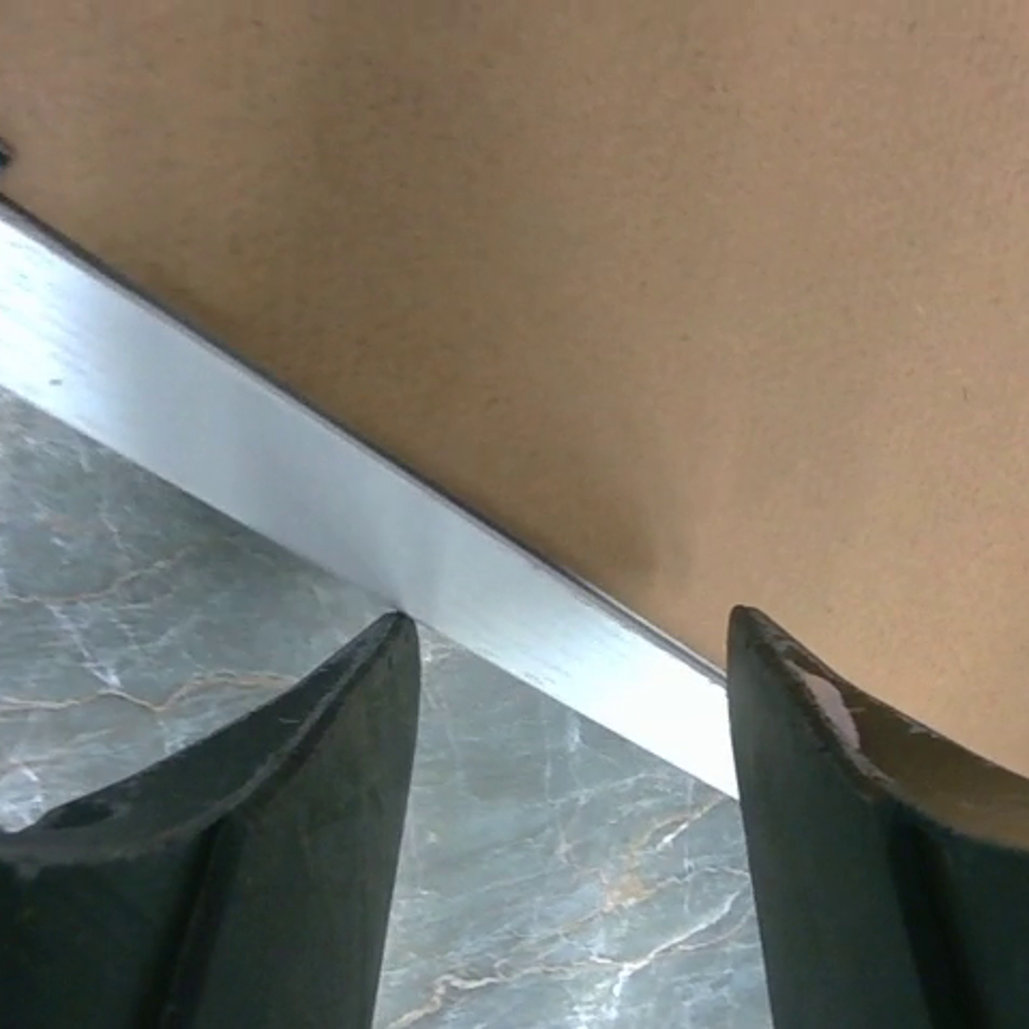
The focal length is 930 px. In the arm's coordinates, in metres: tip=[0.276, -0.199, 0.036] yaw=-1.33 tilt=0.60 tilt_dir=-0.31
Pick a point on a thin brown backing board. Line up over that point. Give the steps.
Thin brown backing board: at (918, 320)
Going straight down, the gripper lands at: (549, 603)
Gap right in the picture ≈ 0.066 m
Gap up in the picture ≈ 0.045 m
Picture right, in the arm's axes = (cos(yaw), sin(yaw)) = (cos(-1.33), sin(-1.33)) = (0.238, -0.971)
Picture up, in the arm's axes = (-sin(yaw), cos(yaw)) = (0.971, 0.238)
Move = gap right × picture right + gap up × picture up = 0.066 × (0.238, -0.971) + 0.045 × (0.971, 0.238) = (0.059, -0.053) m
New position = tip + move = (0.276, -0.199) + (0.059, -0.053) = (0.335, -0.252) m
Length of the move = √(0.059² + (-0.053)²) = 0.079 m
Lined up already (within 0.02 m)? 0.079 ≥ 0.02, so no
